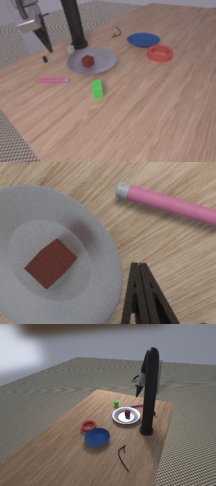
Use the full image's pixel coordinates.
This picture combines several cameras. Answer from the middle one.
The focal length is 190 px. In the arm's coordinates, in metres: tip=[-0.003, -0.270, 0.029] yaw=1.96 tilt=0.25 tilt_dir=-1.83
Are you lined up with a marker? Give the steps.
Marker: pixel (174, 205)
Where the gripper would land: (147, 218)
Offset right in the image ~ 0.025 m
Offset up in the image ~ 0.020 m
Image right, in the arm's axes = (cos(yaw), sin(yaw)) = (cos(1.96), sin(1.96)) = (-0.379, 0.925)
Image up, in the arm's axes = (-sin(yaw), cos(yaw)) = (-0.925, -0.379)
Move = offset right * image right + offset up * image up = 0.025 * (-0.379, 0.925) + 0.020 * (-0.925, -0.379) = (-0.028, 0.016) m
Target = tip + move = (-0.003, -0.270) + (-0.028, 0.016) = (-0.031, -0.254) m
Length of the move = sqrt((-0.028)**2 + 0.016**2) = 0.032 m
Lined up (within 0.02 m)? 0.032 >= 0.02, so no
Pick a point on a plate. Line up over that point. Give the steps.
Plate: pixel (20, 238)
Where the gripper would land: (147, 218)
Offset right in the image ~ -0.166 m
Offset up in the image ~ -0.040 m
Image right, in the arm's axes = (cos(yaw), sin(yaw)) = (cos(1.96), sin(1.96)) = (-0.379, 0.925)
Image up, in the arm's axes = (-sin(yaw), cos(yaw)) = (-0.925, -0.379)
Move = offset right * image right + offset up * image up = -0.166 * (-0.379, 0.925) + (-0.040) * (-0.925, -0.379) = (0.100, -0.138) m
Target = tip + move = (-0.003, -0.270) + (0.100, -0.138) = (0.097, -0.408) m
Length of the move = sqrt(0.100**2 + (-0.138)**2) = 0.170 m
Lined up before the move (within 0.02 m)? 0.170 >= 0.02, so no
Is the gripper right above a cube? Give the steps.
Cube: pixel (51, 263)
Where the gripper would land: (147, 218)
Offset right in the image ~ -0.101 m
Offset up in the image ~ -0.049 m
Image right, in the arm's axes = (cos(yaw), sin(yaw)) = (cos(1.96), sin(1.96)) = (-0.379, 0.925)
Image up, in the arm's axes = (-sin(yaw), cos(yaw)) = (-0.925, -0.379)
Move = offset right * image right + offset up * image up = -0.101 * (-0.379, 0.925) + (-0.049) * (-0.925, -0.379) = (0.084, -0.075) m
Target = tip + move = (-0.003, -0.270) + (0.084, -0.075) = (0.081, -0.345) m
Length of the move = sqrt(0.084**2 + (-0.075)**2) = 0.113 m
Lined up (within 0.02 m)? 0.113 >= 0.02, so no
